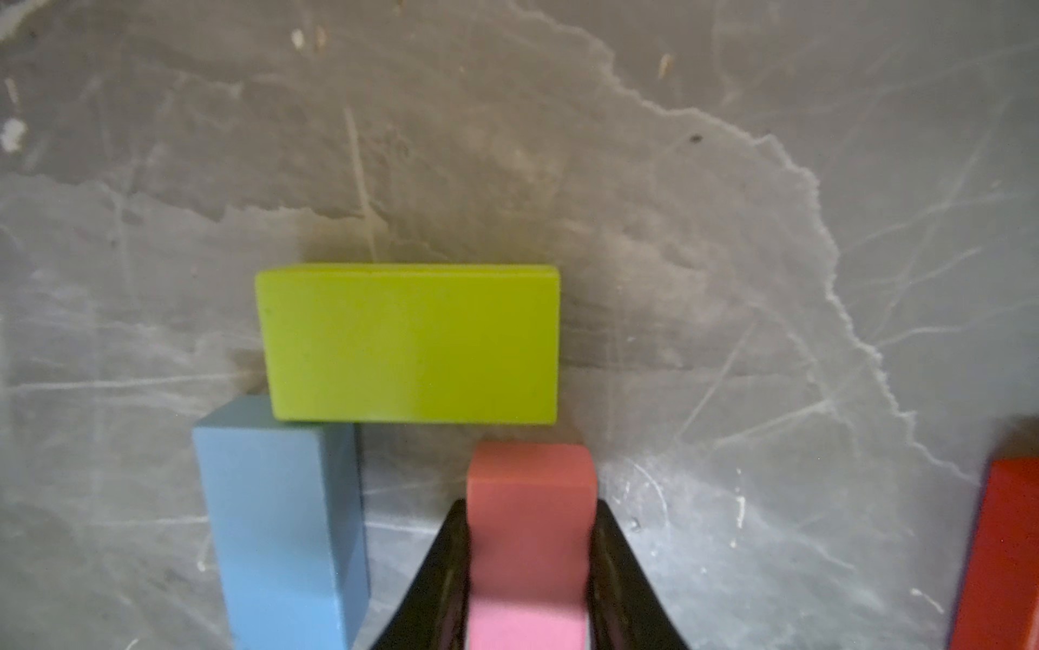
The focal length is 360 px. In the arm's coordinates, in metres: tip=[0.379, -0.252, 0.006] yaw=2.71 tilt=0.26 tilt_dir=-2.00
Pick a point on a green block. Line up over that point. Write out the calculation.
Green block: pixel (387, 342)
Going straight down, the gripper lands at: (522, 520)
Error right in the image: about -0.028 m
Error up in the image: about 0.049 m
Image right, in the arm's axes = (cos(yaw), sin(yaw)) = (cos(2.71), sin(2.71)) = (-0.908, 0.418)
Image up, in the arm's axes = (-sin(yaw), cos(yaw)) = (-0.418, -0.908)
Move = error right * image right + error up * image up = -0.028 * (-0.908, 0.418) + 0.049 * (-0.418, -0.908) = (0.005, -0.056) m
Goal = tip + move = (0.379, -0.252) + (0.005, -0.056) = (0.384, -0.308) m
Distance to move = sqrt(0.005^2 + (-0.056)^2) = 0.056 m
Lined up to begin with (within 0.02 m)? 0.056 >= 0.02, so no
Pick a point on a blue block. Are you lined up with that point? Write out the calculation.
Blue block: pixel (279, 470)
Going straight down, the gripper lands at: (522, 520)
Error right in the image: about -0.054 m
Error up in the image: about 0.020 m
Image right, in the arm's axes = (cos(yaw), sin(yaw)) = (cos(2.71), sin(2.71)) = (-0.908, 0.418)
Image up, in the arm's axes = (-sin(yaw), cos(yaw)) = (-0.418, -0.908)
Move = error right * image right + error up * image up = -0.054 * (-0.908, 0.418) + 0.020 * (-0.418, -0.908) = (0.041, -0.041) m
Goal = tip + move = (0.379, -0.252) + (0.041, -0.041) = (0.420, -0.293) m
Distance to move = sqrt(0.041^2 + (-0.041)^2) = 0.058 m
Lined up (within 0.02 m)? 0.058 >= 0.02, so no
